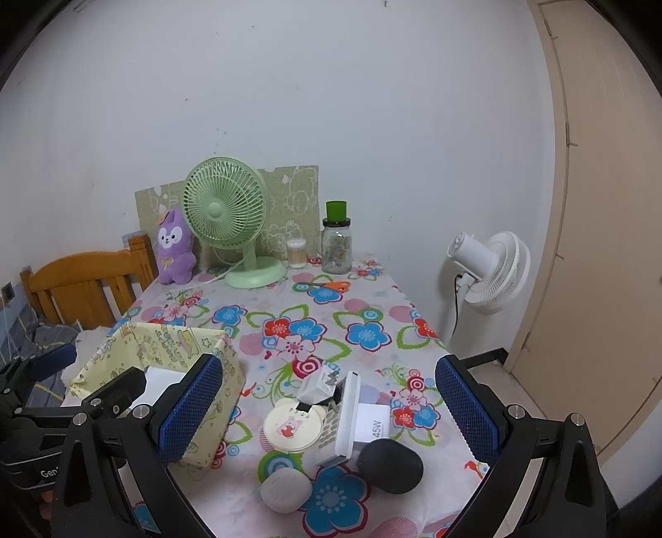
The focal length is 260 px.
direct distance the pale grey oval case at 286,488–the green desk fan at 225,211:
49.8 cm
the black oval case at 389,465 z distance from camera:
20.6 cm
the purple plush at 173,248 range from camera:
62.0 cm
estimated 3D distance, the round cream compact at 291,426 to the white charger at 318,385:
6.4 cm
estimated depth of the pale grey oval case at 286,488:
19.1 cm
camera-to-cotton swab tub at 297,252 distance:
71.0 cm
